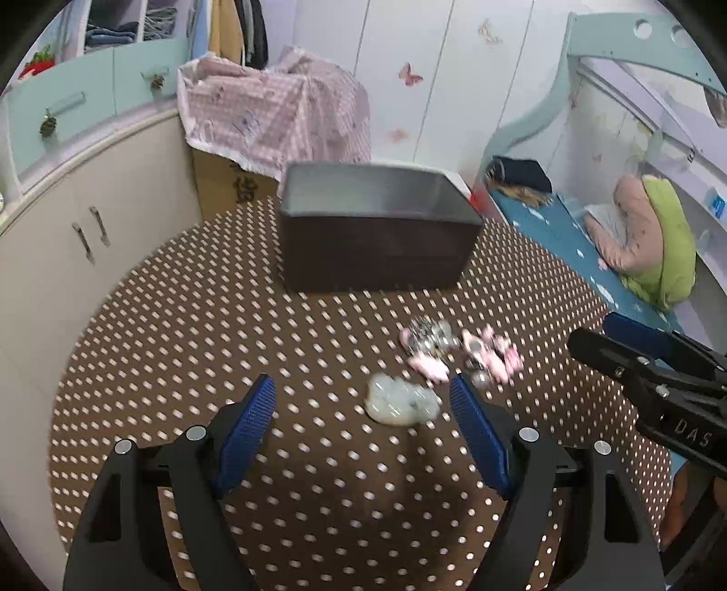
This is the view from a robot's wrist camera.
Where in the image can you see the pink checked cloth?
(277,114)
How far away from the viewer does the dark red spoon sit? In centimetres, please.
Not visible
